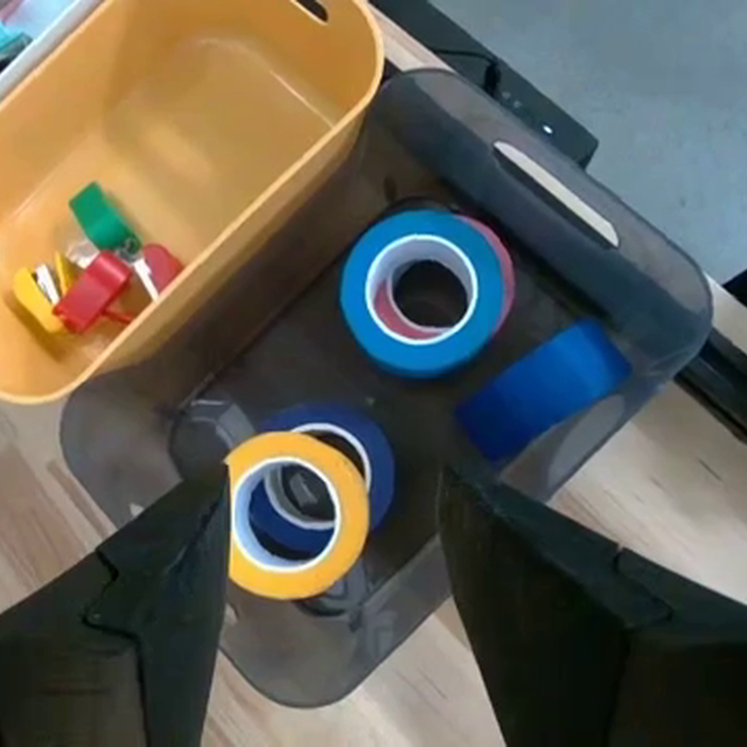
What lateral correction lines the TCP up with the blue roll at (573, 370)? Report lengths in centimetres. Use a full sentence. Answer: The side offset from the fingertips to the blue roll at (573, 370) works out to 9.0cm to the right.
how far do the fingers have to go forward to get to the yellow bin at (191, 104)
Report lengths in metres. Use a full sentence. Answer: The forward offset of the yellow bin at (191, 104) from the gripper's fingertips along the gripper's axis is 0.269m.
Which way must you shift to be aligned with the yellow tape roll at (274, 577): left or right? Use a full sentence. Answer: The yellow tape roll at (274, 577) lies to the gripper's left.
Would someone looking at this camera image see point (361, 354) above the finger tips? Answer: Yes.
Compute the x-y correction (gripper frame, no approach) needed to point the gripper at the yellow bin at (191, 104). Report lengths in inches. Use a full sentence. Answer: Aligning the claw with the yellow bin at (191, 104) in the tool frame takes 2.2in to the left and 2.5in up.
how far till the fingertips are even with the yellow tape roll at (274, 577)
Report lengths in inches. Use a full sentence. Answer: The gripper's remaining advance to be level with the yellow tape roll at (274, 577) is 4.2in.
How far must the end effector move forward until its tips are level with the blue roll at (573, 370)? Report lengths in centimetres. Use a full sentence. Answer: Looking down the gripper's axis, the fingertips are behind the blue roll at (573, 370) by 11.9cm.
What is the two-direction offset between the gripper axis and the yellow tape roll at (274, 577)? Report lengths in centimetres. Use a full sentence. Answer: The alignment correction needed for the yellow tape roll at (274, 577) in the gripper's own frame is 1.2cm to the left and 10.0cm down.
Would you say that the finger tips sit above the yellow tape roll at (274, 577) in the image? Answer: Yes.
